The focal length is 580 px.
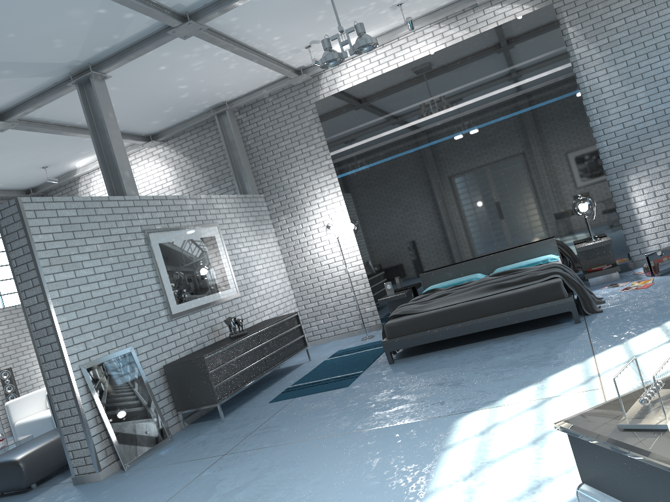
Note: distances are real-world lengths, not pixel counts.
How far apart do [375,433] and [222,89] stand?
5.95 meters

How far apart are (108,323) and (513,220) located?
5.13 m

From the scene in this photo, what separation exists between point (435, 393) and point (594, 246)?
11.7 feet

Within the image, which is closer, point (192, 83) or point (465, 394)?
point (465, 394)

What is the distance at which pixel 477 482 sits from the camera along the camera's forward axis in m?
2.80

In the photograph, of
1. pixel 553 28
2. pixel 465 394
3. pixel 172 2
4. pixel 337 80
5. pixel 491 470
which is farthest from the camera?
pixel 337 80

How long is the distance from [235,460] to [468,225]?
480cm

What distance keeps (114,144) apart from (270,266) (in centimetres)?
309

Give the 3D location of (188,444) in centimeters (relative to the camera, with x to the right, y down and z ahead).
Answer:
(-132, 175, 522)

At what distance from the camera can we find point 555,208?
7499 mm

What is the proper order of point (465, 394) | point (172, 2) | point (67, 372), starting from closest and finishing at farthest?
point (465, 394), point (67, 372), point (172, 2)

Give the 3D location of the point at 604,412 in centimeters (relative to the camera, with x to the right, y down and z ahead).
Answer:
(62, 37, 134)

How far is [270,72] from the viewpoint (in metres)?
8.20

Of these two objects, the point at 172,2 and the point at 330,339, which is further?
the point at 330,339

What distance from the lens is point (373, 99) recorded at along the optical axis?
8200 mm

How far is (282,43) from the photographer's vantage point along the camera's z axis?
7.30m

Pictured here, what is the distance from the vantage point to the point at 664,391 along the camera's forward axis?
52.1 inches

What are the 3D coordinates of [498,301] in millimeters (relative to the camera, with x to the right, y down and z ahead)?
(1578, 490, 5610)

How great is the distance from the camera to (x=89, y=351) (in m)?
5.16

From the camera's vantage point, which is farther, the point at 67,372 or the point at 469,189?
the point at 469,189

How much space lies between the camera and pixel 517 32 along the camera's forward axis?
24.5ft

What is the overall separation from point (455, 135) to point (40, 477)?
244 inches

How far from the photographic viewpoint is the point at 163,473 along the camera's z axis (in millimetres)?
4545
